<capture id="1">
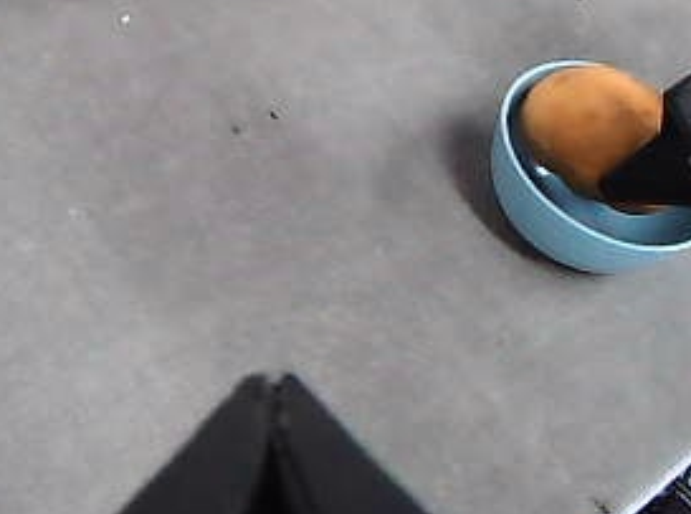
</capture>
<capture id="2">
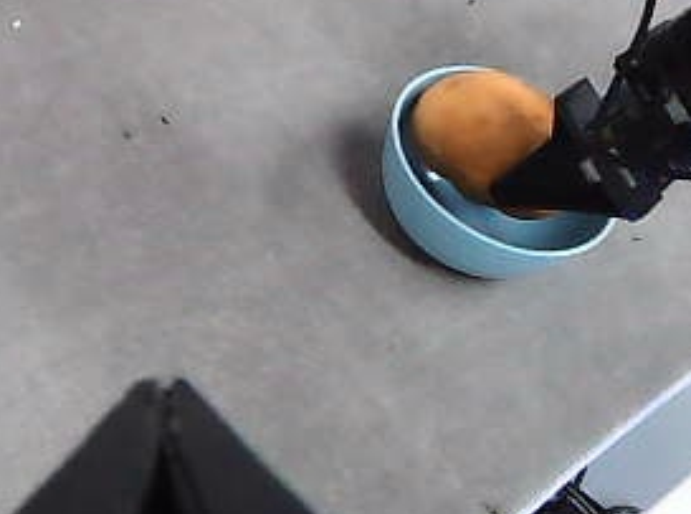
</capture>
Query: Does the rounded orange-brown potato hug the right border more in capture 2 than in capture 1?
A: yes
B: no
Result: B
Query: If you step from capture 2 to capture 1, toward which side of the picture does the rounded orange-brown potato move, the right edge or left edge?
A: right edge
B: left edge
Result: A
